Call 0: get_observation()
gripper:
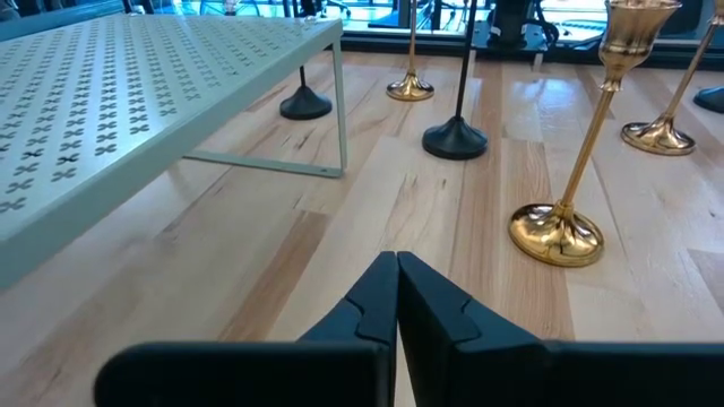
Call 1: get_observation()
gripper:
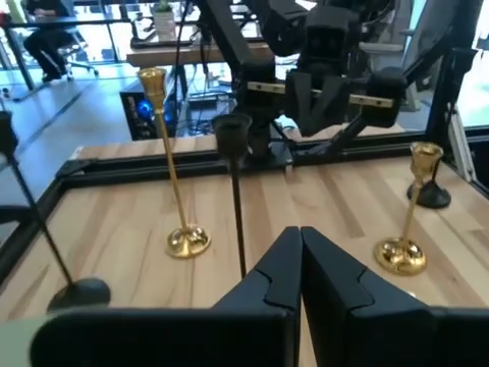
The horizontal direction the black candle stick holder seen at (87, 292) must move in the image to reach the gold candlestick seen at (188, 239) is right.
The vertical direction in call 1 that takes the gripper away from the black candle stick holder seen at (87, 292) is up.
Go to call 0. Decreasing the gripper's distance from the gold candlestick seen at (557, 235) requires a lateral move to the right.
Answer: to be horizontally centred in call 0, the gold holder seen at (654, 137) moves left.
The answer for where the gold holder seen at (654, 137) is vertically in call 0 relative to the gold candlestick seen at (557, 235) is up.
